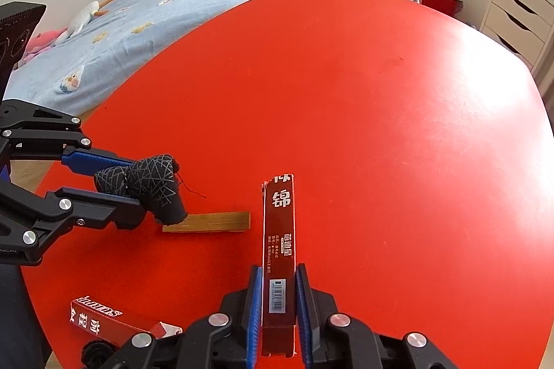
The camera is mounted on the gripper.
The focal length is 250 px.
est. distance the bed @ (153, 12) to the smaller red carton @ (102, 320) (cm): 90
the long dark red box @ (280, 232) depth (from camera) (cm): 13
